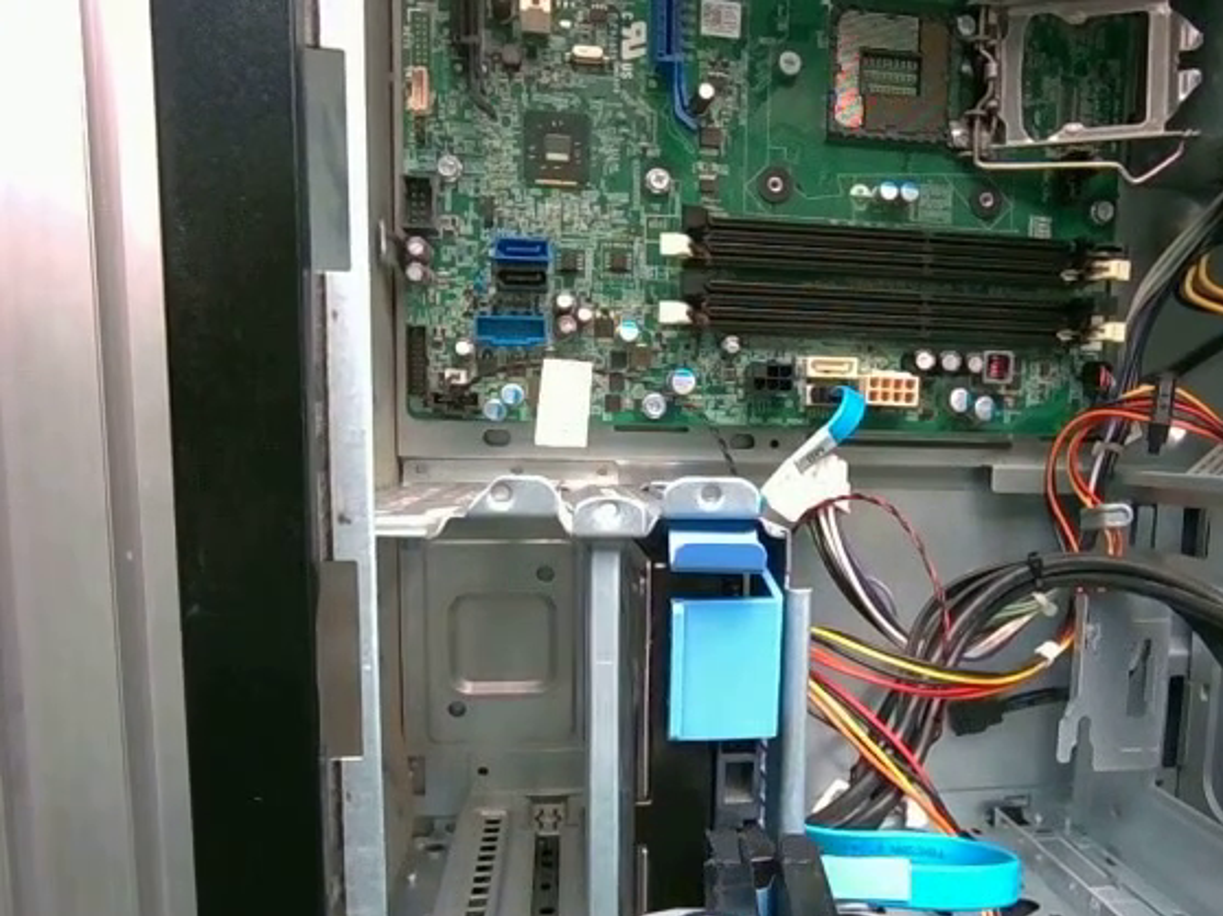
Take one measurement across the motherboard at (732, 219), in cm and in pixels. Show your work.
Actual size ≈ 24.2 cm
Edge pixels: (399, 219), (1114, 219)
Size in the image = 1114 - 399 = 715 px
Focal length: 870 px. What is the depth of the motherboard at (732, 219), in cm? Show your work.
Distance from the camera = focal length × actual size / size in the image = 870 × 24.2 / 715 = 29.4 cm
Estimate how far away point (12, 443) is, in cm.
27.7
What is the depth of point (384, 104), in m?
0.259
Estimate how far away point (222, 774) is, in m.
0.130
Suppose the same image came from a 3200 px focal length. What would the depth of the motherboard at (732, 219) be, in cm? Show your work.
Distance from the camera = focal length × actual size / size in the image = 3200 × 24.2 / 715 = 108.3 cm
